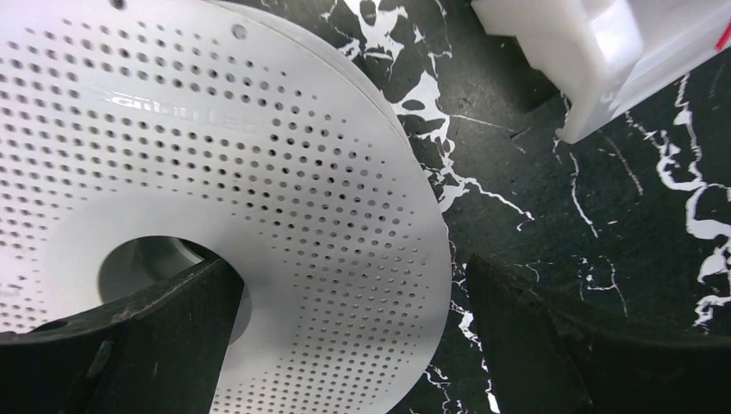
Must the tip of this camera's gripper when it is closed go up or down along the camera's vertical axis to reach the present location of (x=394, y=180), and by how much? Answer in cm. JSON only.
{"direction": "up", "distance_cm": 2.7}

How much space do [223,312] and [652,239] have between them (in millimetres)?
220

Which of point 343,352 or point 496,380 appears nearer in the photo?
point 496,380

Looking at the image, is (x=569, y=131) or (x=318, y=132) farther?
(x=569, y=131)

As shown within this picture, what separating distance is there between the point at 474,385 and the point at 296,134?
8.83 inches

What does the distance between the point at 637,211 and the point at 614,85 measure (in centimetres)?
13.0

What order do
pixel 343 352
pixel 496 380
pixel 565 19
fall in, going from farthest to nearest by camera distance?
pixel 343 352, pixel 496 380, pixel 565 19

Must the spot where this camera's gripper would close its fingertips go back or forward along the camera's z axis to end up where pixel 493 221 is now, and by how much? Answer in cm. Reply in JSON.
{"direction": "forward", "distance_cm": 4.6}

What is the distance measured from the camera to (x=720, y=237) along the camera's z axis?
20.1cm

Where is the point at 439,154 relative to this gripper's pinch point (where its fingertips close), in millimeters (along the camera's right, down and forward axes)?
(41, -44, 29)

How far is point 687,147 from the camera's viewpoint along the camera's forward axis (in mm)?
178

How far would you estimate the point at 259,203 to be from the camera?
115mm

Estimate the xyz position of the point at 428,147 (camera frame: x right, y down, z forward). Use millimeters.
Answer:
(33, -30, 177)

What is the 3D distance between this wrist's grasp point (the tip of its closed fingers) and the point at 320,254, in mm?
27

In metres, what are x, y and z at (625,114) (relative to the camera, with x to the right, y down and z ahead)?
(0.124, -0.045, 0.171)

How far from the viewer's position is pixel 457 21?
153 mm

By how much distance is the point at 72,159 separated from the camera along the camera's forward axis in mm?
107

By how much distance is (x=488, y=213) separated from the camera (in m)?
0.193

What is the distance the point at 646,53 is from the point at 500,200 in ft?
0.285

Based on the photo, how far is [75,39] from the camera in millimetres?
92

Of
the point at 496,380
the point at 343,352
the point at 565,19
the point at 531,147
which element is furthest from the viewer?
the point at 531,147

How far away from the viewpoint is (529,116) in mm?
171

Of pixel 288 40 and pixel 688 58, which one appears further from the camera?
pixel 688 58

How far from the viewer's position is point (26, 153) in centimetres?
10.6

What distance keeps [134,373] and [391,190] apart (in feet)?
0.259

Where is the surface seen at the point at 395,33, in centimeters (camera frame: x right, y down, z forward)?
(1.5, -7.4, 15.5)

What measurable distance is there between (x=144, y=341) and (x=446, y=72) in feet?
0.484
